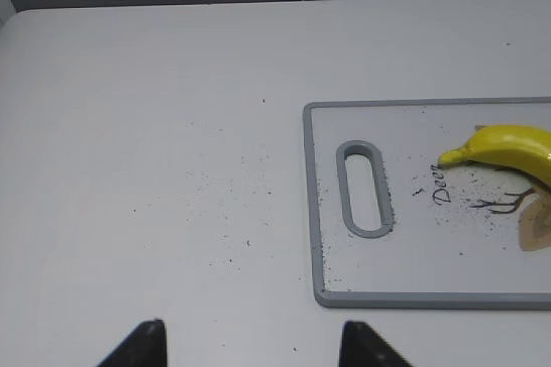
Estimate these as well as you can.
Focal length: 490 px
I need to know whether the board at (322, 202) is less than 30 in from the hand's fingertips. yes
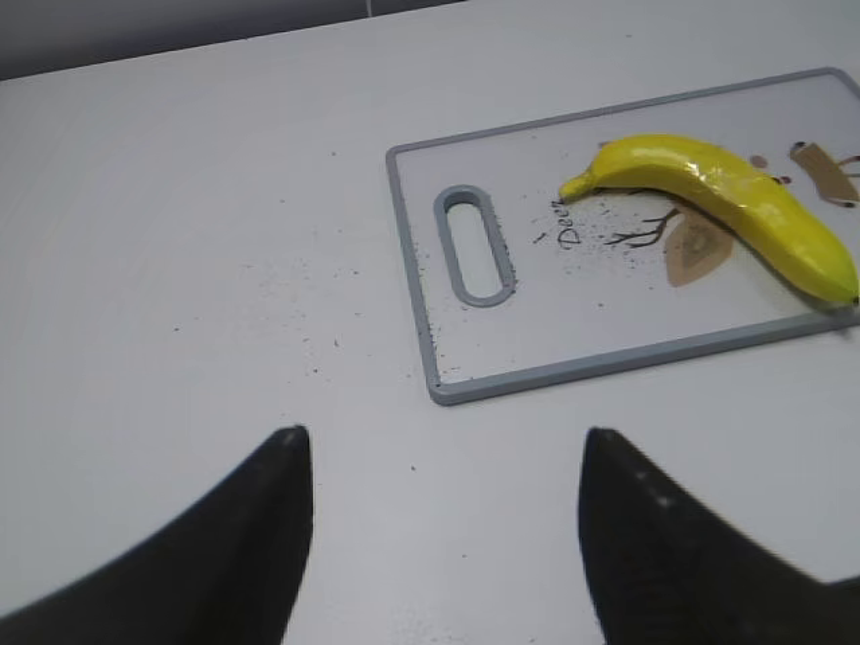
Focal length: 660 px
I need to know whether the cutting board at (444, 364) is less than 6.6 in from the hand's fingertips. no
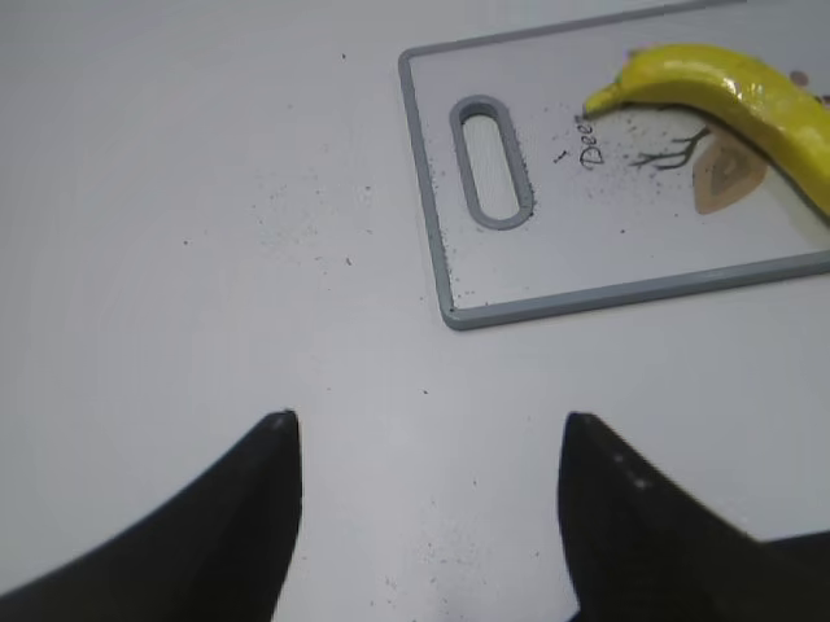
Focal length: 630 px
I need to know whether the banana at (739, 90) is less than 30 in from the hand's fingertips. yes
